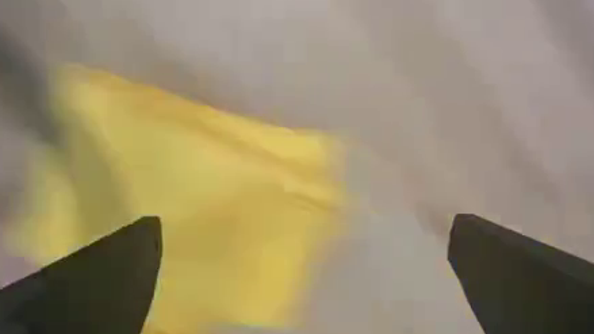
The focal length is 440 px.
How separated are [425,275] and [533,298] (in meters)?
0.207

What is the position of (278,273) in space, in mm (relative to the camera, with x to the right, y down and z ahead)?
(-11, 59, 245)

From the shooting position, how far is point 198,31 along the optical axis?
230 mm

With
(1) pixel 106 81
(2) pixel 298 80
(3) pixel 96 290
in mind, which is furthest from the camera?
(2) pixel 298 80

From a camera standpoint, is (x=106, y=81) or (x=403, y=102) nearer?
(x=106, y=81)

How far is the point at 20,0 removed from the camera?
0.683ft

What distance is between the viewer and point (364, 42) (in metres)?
0.252

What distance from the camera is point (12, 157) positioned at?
0.218m

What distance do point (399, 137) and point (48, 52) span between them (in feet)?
0.653

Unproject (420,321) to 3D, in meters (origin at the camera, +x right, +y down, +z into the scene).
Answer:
(0.077, 0.097, 0.286)

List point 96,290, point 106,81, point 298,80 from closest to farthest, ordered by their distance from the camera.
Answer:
point 96,290 → point 106,81 → point 298,80

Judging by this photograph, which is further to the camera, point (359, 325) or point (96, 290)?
point (359, 325)

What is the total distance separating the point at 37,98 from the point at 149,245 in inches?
6.57

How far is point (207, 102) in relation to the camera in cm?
23.7

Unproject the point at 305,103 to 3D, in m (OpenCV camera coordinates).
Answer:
(0.004, -0.036, 0.249)

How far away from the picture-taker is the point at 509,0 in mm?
269

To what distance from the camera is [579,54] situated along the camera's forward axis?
0.285 m

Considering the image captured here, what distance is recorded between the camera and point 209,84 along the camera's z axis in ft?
0.773

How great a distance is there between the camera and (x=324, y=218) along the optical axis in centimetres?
25.1

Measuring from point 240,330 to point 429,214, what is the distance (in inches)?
5.28

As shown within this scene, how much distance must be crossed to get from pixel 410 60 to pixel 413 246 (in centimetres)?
11.3

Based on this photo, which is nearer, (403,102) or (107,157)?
(107,157)

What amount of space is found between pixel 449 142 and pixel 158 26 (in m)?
0.182
